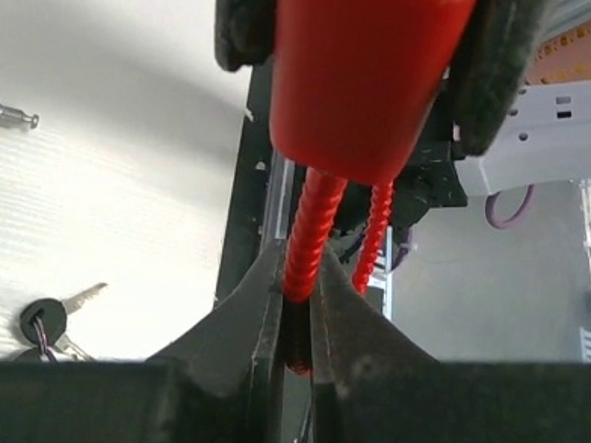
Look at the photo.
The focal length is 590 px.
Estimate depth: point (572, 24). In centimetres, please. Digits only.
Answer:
68
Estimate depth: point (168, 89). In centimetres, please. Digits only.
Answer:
43
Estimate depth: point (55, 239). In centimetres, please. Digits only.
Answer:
36
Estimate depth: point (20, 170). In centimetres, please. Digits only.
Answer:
35
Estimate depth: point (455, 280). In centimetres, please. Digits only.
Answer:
59
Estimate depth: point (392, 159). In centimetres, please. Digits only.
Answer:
7
